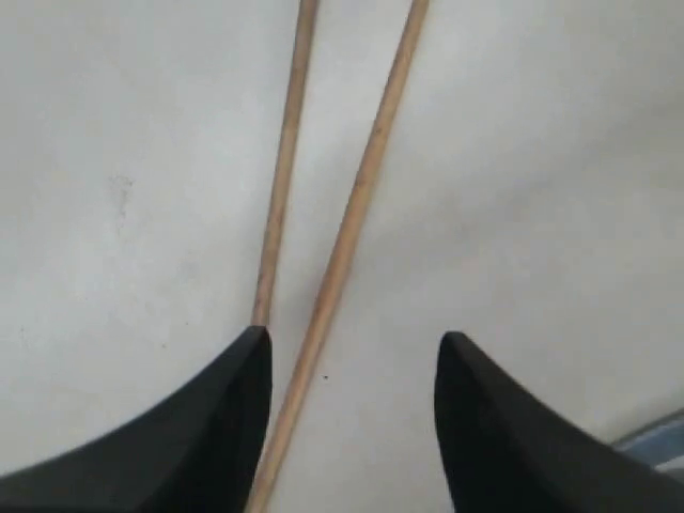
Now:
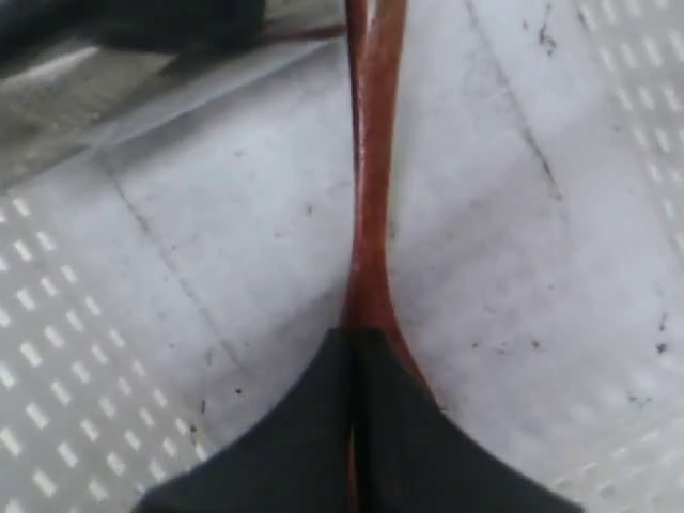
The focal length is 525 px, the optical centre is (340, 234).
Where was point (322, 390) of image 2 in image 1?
on the gripper
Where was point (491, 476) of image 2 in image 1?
on the gripper
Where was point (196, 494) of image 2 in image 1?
on the gripper
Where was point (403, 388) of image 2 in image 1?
on the gripper
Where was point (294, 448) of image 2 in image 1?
on the gripper
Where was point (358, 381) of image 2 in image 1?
on the gripper
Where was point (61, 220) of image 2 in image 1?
out of view
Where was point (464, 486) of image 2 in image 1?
on the gripper
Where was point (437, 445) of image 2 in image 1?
on the gripper
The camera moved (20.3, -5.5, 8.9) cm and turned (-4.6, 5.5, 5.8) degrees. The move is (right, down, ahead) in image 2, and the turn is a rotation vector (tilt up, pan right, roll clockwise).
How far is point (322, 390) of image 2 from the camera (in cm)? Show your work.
Same point in image 1: it moves with the camera, so can't triangulate
Depth: about 8.9 cm
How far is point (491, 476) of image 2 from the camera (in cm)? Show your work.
Same point in image 1: it moves with the camera, so can't triangulate
Depth: about 6.4 cm
